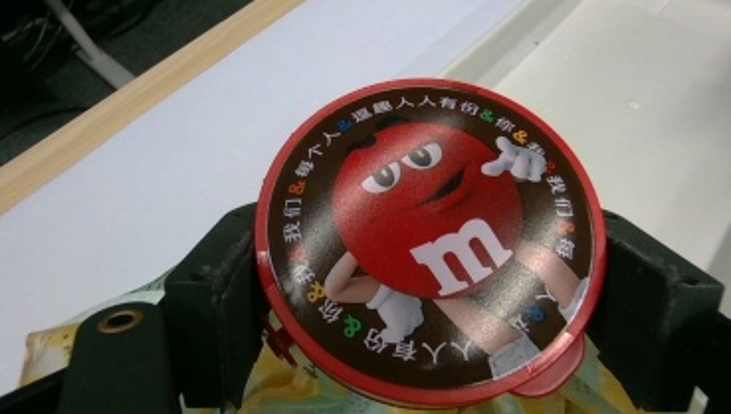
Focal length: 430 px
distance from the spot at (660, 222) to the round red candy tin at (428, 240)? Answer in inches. 9.7
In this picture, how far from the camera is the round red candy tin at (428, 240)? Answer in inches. 2.7
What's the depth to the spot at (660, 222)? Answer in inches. 9.8
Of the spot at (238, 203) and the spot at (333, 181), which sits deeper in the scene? spot at (238, 203)
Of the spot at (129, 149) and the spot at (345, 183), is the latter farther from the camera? No.
